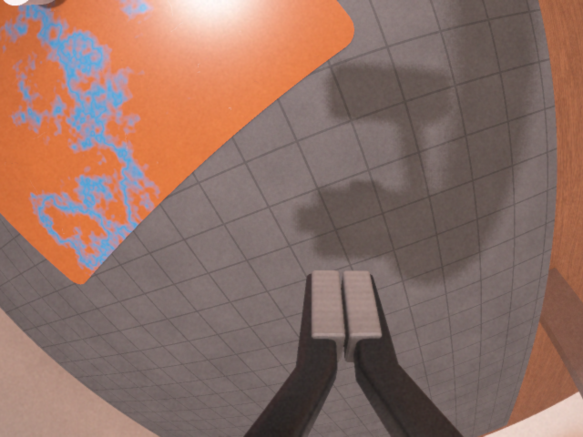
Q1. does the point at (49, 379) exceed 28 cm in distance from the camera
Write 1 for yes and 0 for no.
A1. 1

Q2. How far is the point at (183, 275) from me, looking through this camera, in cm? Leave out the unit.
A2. 23.6

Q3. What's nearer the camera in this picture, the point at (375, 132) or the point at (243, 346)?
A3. point at (375, 132)

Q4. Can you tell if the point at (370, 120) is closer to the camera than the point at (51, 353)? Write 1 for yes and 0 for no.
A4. 1

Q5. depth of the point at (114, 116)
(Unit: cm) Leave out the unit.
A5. 17.1

